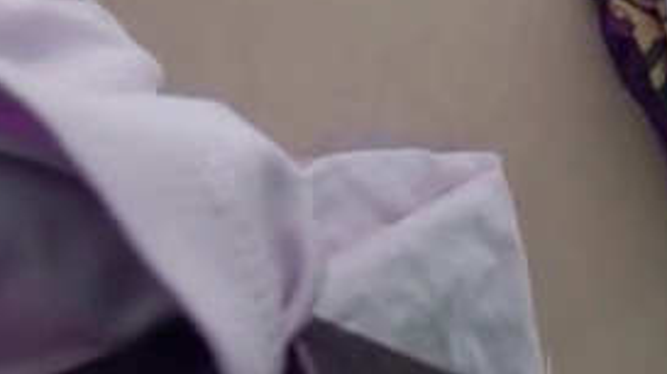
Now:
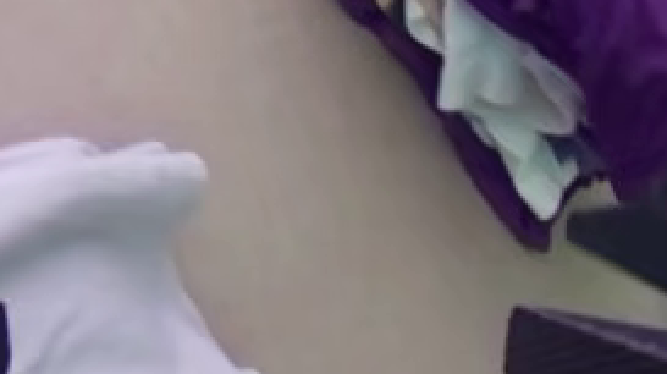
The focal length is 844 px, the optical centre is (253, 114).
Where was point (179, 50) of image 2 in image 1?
[517, 95]
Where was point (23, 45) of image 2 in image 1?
[418, 69]
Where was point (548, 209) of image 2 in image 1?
out of view
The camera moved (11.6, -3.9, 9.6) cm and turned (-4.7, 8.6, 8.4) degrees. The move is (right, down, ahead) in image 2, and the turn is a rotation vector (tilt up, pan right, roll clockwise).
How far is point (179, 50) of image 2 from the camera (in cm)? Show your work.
Match in image 1: (517, 95)
Lens distortion: too large to triangulate
Estimated depth: about 41.7 cm
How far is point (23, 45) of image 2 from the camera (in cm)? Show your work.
Match in image 1: (418, 69)
Lens distortion: too large to triangulate
Estimated depth: about 36.2 cm
